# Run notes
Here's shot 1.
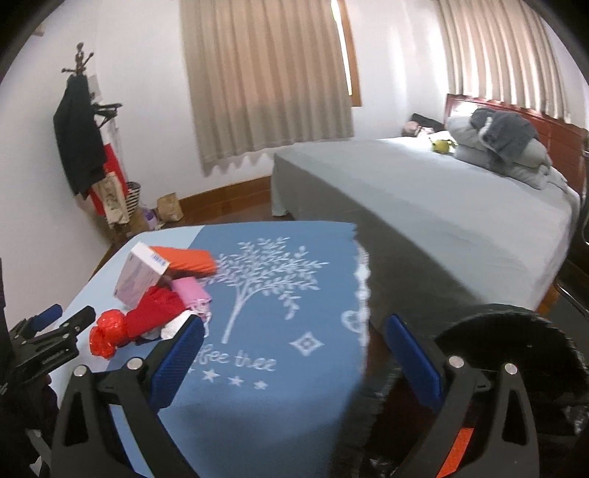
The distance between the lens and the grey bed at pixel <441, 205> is 53.8 centimeters.
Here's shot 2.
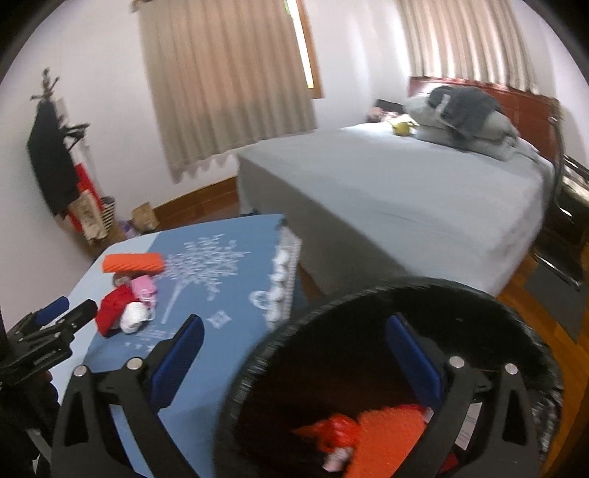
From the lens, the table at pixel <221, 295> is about 30.7 centimeters away.
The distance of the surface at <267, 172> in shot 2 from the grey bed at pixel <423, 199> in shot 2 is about 76.5 centimeters.
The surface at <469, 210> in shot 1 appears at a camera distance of 50.3 centimeters.
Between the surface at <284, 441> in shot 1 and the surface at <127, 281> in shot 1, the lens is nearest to the surface at <284, 441> in shot 1.
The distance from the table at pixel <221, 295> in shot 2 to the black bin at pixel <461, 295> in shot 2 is 31.2 centimeters.
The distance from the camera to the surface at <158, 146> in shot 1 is 165.0 centimeters.
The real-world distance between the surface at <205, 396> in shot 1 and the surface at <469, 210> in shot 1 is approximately 72.6 centimeters.
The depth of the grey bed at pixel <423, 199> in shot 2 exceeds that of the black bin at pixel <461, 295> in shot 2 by 30.5 centimeters.
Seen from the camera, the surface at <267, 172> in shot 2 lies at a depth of 105.8 centimeters.
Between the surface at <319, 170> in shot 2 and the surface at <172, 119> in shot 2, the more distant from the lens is the surface at <172, 119> in shot 2.
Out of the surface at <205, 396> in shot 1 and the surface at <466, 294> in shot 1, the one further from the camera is the surface at <466, 294> in shot 1.
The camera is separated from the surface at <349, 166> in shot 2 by 81.1 centimeters.
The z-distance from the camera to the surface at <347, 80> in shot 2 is 207.9 centimeters.
